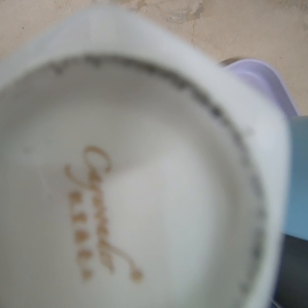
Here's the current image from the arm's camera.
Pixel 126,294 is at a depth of 8.3 cm.
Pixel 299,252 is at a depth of 17.6 cm.
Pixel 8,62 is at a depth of 16.7 cm.
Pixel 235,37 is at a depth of 21.3 cm.
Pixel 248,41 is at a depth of 21.5 cm.
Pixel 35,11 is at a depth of 17.7 cm.
